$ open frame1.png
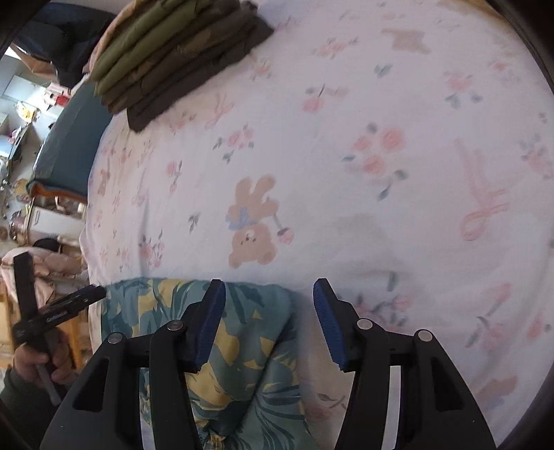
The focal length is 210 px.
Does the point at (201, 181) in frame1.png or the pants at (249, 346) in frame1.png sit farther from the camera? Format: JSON {"answer": "point at (201, 181) in frame1.png"}
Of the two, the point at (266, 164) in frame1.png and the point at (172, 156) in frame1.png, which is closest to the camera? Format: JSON {"answer": "point at (266, 164) in frame1.png"}
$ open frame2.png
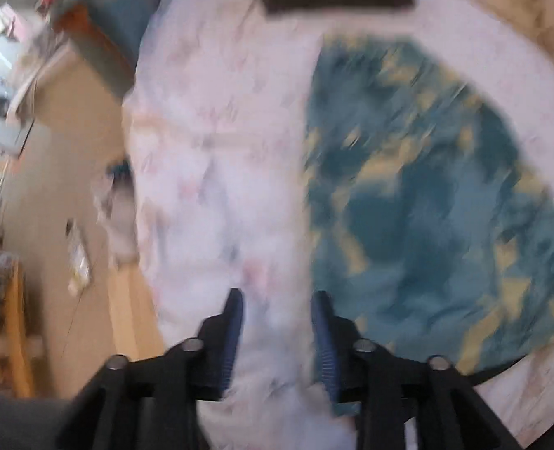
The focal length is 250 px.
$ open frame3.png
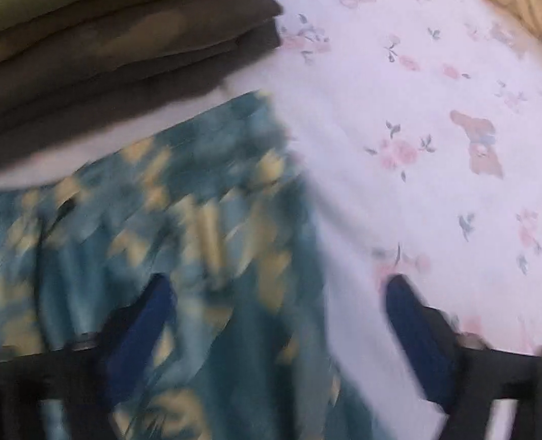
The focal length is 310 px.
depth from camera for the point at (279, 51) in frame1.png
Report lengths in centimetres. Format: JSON {"answer_cm": 20.3}
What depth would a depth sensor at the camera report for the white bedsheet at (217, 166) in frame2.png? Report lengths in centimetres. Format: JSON {"answer_cm": 24.6}
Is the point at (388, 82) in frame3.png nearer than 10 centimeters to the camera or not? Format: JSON {"answer": false}
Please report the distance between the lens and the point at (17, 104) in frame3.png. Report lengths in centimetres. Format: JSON {"answer_cm": 14.4}
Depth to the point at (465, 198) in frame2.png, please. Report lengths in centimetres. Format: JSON {"answer_cm": 18.7}
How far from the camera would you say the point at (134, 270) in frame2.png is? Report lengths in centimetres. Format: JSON {"answer_cm": 61.6}
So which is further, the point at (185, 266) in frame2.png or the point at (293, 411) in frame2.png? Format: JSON {"answer": "point at (185, 266) in frame2.png"}
